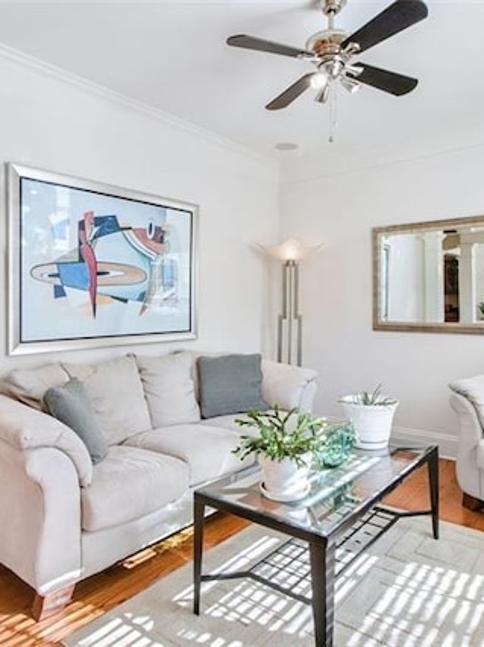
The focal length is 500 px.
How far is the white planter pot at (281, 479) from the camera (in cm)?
181.9
